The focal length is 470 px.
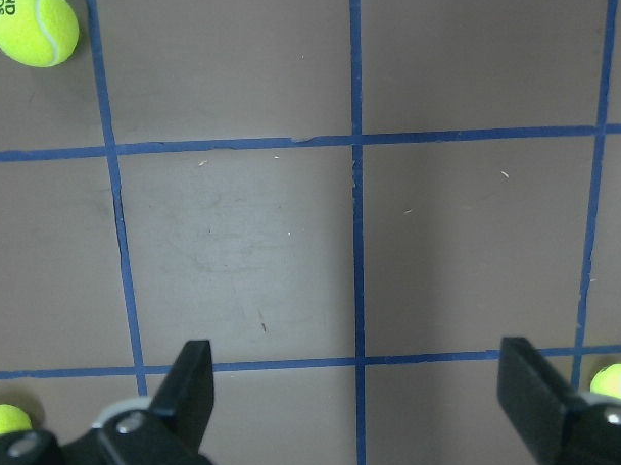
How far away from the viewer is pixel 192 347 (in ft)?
0.437

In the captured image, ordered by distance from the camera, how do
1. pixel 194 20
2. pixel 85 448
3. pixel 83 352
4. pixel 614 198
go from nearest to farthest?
pixel 85 448
pixel 194 20
pixel 614 198
pixel 83 352

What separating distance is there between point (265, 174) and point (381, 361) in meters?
0.236

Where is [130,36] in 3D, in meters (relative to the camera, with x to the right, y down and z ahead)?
(-0.169, -0.184, 0.446)

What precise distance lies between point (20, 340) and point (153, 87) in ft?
0.999

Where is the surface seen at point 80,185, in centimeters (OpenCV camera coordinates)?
(-22.9, -4.7, 47.4)

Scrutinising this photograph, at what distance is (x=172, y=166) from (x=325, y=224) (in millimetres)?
163

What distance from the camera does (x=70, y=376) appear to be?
20.31 inches

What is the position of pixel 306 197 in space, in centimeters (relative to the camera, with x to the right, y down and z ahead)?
(-0.4, -3.5, 47.7)

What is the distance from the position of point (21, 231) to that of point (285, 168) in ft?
0.905

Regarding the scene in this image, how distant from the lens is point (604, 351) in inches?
20.00

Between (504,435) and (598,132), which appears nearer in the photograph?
(598,132)

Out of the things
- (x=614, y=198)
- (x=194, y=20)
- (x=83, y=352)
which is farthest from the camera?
(x=83, y=352)

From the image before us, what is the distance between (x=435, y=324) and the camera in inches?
19.85

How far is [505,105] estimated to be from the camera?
0.459 m

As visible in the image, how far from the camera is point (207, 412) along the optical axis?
0.130 metres

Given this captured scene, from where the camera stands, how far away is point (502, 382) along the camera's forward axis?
137 millimetres

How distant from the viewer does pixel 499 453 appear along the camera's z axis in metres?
0.535

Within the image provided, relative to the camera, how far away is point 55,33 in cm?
40.1

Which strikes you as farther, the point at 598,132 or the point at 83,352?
the point at 83,352

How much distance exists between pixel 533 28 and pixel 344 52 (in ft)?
0.593

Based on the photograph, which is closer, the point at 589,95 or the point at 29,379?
the point at 589,95

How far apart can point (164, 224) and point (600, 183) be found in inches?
17.40
